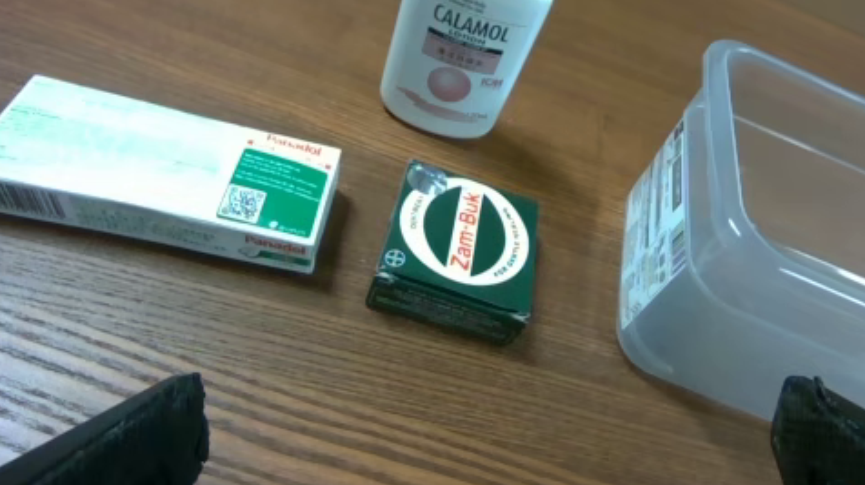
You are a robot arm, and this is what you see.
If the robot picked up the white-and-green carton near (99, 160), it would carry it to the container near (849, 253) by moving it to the right in the frame.
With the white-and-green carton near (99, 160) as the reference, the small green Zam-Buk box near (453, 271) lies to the right in the picture.
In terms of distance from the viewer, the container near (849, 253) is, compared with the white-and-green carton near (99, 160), farther.
